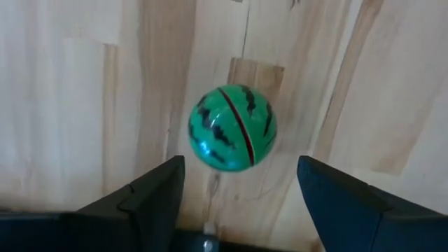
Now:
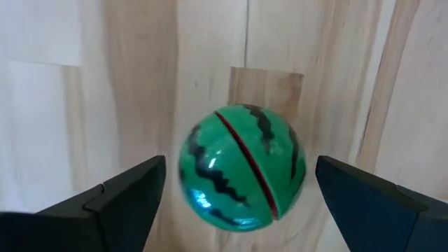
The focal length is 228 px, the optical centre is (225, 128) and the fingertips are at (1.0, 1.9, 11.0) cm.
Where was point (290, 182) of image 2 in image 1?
[264, 138]
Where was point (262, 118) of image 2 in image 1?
[249, 94]
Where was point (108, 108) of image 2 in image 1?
[136, 80]
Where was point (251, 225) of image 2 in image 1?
[235, 167]
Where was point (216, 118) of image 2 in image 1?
[219, 92]
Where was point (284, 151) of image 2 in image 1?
[262, 117]
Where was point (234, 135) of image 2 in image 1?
[230, 104]
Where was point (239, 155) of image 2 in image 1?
[233, 116]
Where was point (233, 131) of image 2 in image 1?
[230, 102]
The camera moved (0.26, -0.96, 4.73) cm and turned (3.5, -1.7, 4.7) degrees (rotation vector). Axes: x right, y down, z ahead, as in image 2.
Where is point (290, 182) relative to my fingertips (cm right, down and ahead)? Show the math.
Match in image 1: (264, 138)
Lens distortion: small
Corrected for the turn = (264, 138) rotated by (-3.5, 1.7, -4.7) degrees = (272, 149)
Disparity in y = 149 - 182 = -33 px
Pixels from centre = 149 - 128 = 21 px
Depth = (focal length · move down - pixels from centre · move ahead) / disparity = (228 · (-0.96) - 21 · 4.73) / (-33) = (-218.88 - 99.33) / (-33) = -318.21 / (-33) = 9.6 cm
Right of the camera = (x - centre x) · depth / focal length = (290 - 225) · 9.6 / 228 = 2.7 cm
Down from the camera = (y - centre y) · depth / focal length = (182 - 128) · 9.6 / 228 = 2.3 cm
Offset = (right, down, depth) - fingertips = (2.7, 2.3, 9.6) - (1.0, 1.9, 11.0) = (1.7, 0.4, -1.4) cm
Between the fingers? yes
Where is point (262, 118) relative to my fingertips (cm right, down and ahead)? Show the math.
Match in image 1: (249, 94)
Lens distortion: small
Corrected for the turn = (249, 94) rotated by (-3.5, 1.7, -4.7) degrees = (253, 106)
Disparity in y = 106 - 118 = -12 px
Pixels from centre = 106 - 128 = -22 px
Depth = (focal length · move down - pixels from centre · move ahead) / disparity = (228 · (-0.96) - (-22) · 4.73) / (-12) = (-218.88 - (-104.06)) / (-12) = -114.82 / (-12) = 9.6 cm
Right of the camera = (x - centre x) · depth / focal length = (262 - 225) · 9.6 / 228 = 1.6 cm
Down from the camera = (y - centre y) · depth / focal length = (118 - 128) · 9.6 / 228 = -0.4 cm
Offset = (right, down, depth) - fingertips = (1.6, -0.4, 9.6) - (1.0, 1.9, 11.0) = (0.6, -2.3, -1.4) cm
Between the fingers? no
